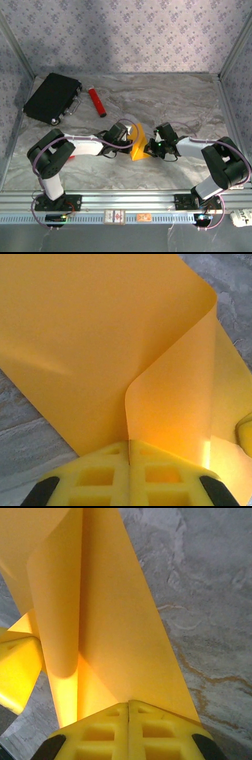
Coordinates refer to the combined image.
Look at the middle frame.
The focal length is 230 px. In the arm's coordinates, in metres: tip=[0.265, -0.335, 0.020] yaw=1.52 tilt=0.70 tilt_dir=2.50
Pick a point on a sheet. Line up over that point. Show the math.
Sheet: at (70, 317)
Where the gripper would land: (124, 451)
Offset right in the image ≈ -0.025 m
Offset up in the image ≈ 0.056 m
Image right, in the arm's axes = (cos(yaw), sin(yaw)) = (cos(1.52), sin(1.52)) = (0.051, 0.999)
Image up, in the arm's axes = (-sin(yaw), cos(yaw)) = (-0.999, 0.051)
Move = offset right × image right + offset up × image up = -0.025 × (0.051, 0.999) + 0.056 × (-0.999, 0.051) = (-0.057, -0.022) m
Target = tip + move = (0.265, -0.335) + (-0.057, -0.022) = (0.208, -0.357) m
Distance to move = √((-0.057)² + (-0.022)²) = 0.061 m
Lined up before the move (within 0.02 m)? 0.061 ≥ 0.02, so no
